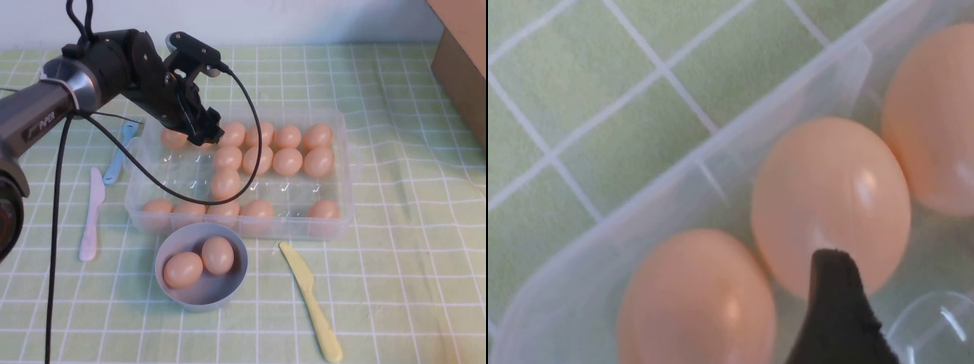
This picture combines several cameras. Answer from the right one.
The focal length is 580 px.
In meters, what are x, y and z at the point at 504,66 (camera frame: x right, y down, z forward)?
(-0.077, -0.040, 0.203)

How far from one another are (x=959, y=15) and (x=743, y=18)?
0.227 ft

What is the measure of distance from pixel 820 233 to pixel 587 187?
3.40 inches

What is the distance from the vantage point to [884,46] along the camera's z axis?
7.33 inches

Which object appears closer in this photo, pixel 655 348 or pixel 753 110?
pixel 655 348

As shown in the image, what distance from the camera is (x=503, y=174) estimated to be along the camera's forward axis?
19.7 cm

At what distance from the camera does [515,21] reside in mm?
205

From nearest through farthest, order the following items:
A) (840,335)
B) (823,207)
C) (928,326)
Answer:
(840,335) → (823,207) → (928,326)

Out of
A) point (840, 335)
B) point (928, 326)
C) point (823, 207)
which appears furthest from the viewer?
point (928, 326)

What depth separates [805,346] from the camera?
0.08 metres

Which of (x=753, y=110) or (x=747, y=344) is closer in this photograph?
(x=747, y=344)

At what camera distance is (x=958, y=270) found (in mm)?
178

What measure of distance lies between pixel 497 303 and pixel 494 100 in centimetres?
6.7

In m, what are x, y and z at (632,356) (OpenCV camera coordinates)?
(-0.025, 0.045, 0.152)

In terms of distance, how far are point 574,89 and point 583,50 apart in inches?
0.55

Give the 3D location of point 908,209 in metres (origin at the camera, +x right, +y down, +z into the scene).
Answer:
(0.046, 0.007, 0.150)

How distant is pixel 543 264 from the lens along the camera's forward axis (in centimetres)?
19.1

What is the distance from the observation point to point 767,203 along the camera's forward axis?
0.496 ft

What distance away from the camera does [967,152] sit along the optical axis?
0.14 metres

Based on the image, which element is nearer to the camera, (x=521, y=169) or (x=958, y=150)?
(x=958, y=150)

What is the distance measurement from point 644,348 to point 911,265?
0.280 ft

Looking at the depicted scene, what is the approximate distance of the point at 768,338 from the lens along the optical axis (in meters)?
0.15

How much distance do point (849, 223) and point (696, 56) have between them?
8.5 centimetres
